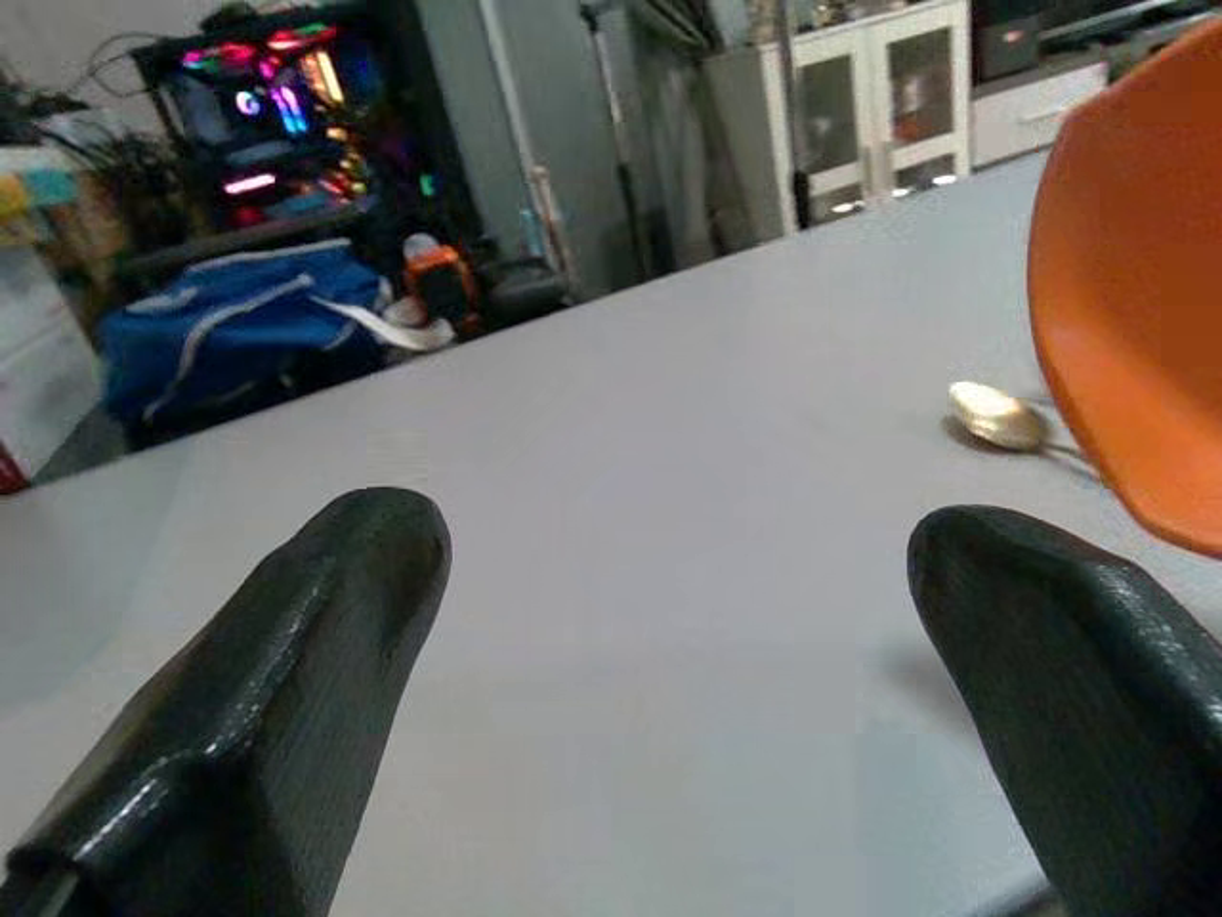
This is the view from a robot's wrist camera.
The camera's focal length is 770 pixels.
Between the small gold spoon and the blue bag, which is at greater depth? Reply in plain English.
It's the blue bag.

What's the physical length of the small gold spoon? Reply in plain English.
Around 5.5 cm long.

